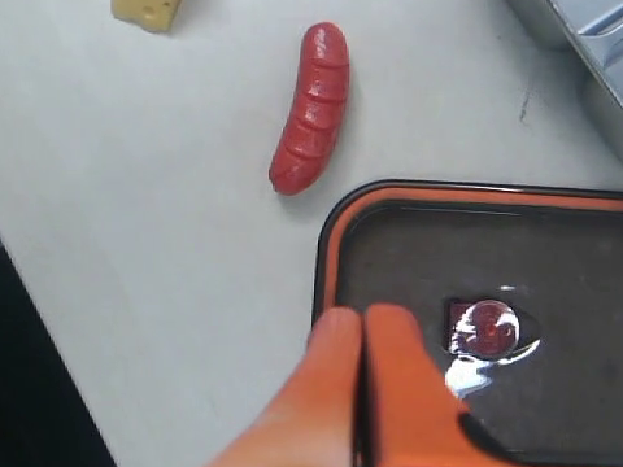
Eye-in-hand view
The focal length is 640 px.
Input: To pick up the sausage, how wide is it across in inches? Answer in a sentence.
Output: It's about 1.1 inches across.
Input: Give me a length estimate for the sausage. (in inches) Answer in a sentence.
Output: It's about 3.7 inches long.
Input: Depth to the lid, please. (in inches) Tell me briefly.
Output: 14.0 inches from the camera.
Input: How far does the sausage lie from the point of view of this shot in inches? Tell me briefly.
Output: Estimated at 13.0 inches.
